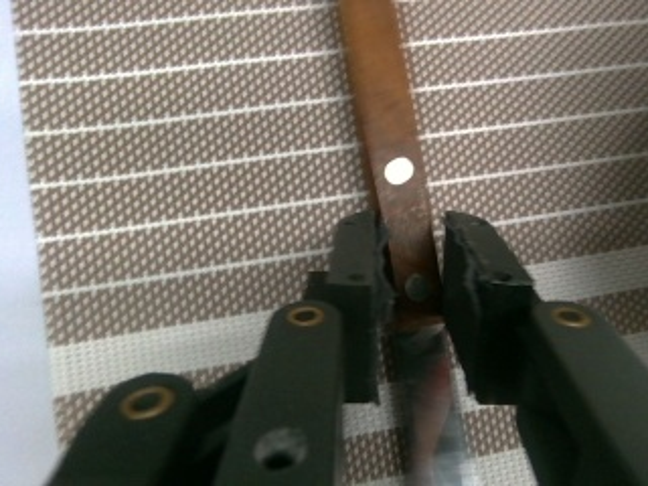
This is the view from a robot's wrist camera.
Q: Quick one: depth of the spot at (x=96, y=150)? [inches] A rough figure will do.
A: It's roughly 4 inches from the lens.
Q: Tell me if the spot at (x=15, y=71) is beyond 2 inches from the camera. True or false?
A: true
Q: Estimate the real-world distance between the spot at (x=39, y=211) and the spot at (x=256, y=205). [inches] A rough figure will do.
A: roughly 2 inches
